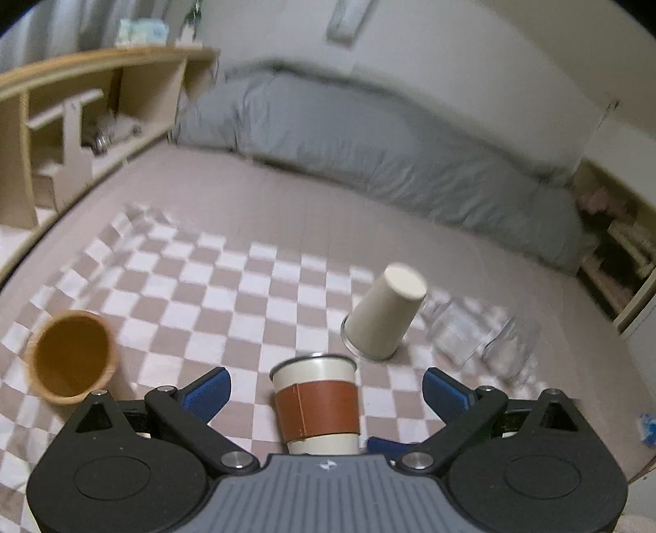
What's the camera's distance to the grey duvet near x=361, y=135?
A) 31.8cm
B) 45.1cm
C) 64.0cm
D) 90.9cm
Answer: D
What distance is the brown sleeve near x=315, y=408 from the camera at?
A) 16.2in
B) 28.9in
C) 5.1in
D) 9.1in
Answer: D
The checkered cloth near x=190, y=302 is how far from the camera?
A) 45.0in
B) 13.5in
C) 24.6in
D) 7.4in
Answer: B
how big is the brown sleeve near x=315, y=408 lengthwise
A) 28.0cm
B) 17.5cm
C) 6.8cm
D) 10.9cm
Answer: C
